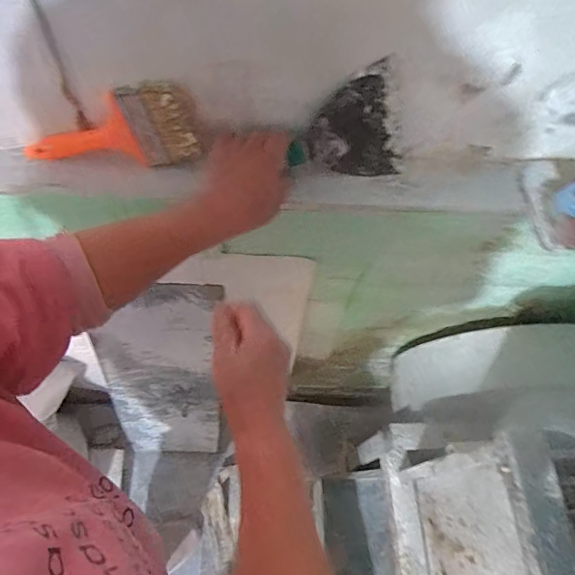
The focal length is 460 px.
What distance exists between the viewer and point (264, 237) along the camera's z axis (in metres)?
0.573

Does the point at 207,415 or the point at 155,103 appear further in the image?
the point at 207,415

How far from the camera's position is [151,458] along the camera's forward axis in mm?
1295

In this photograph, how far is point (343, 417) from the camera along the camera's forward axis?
55.00 inches

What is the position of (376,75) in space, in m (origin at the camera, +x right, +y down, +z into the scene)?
(0.086, -0.207, 0.452)

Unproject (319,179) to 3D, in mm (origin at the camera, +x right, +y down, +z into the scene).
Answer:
(36, -125, 531)

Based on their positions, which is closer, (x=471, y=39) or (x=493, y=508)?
(x=471, y=39)

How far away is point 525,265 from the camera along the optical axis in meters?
0.648

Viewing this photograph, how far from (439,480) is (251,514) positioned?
49.9cm

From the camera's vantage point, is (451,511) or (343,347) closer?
(451,511)

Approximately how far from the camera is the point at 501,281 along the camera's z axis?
0.680 metres

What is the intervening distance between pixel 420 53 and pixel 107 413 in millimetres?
1234

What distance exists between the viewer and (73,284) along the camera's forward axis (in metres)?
0.380

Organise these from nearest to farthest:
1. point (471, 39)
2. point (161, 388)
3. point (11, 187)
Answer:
point (471, 39), point (11, 187), point (161, 388)

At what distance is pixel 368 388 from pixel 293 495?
3.139ft

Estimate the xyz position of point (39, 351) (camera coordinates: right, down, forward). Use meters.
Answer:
(-0.201, 0.052, 0.362)

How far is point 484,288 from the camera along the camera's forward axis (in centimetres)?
69.5

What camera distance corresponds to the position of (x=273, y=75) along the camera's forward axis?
1.439 ft

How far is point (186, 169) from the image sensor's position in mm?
499

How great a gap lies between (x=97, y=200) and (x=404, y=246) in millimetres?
376

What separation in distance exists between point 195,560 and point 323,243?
3.360 ft

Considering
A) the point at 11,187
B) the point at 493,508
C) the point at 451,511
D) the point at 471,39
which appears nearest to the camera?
the point at 471,39

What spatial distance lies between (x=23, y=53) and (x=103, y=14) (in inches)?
3.72
